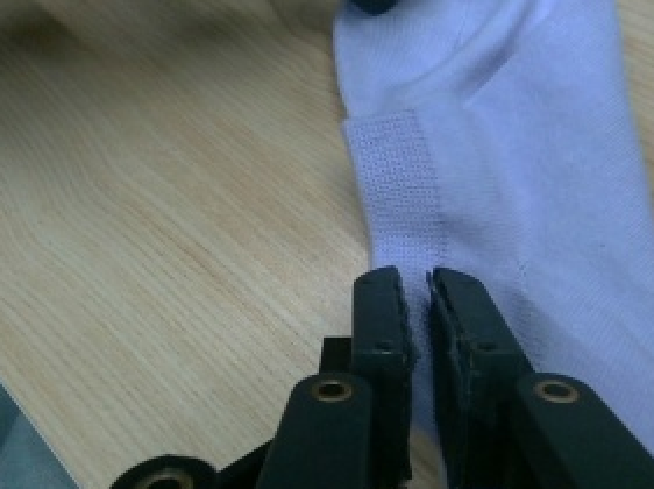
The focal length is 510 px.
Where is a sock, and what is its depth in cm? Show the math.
Location: (494, 145)
Edges: (374, 261), (650, 207)
Span in the image = sqrt((650 - 374)^2 + (261 - 207)^2) = 281 px
Real span: about 5.7 cm
Distance = focal length * real span / span in the image = 510 * 5.7 / 281 = 10.3 cm
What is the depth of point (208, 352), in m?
0.118
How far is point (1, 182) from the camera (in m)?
0.142
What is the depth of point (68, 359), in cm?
12.0
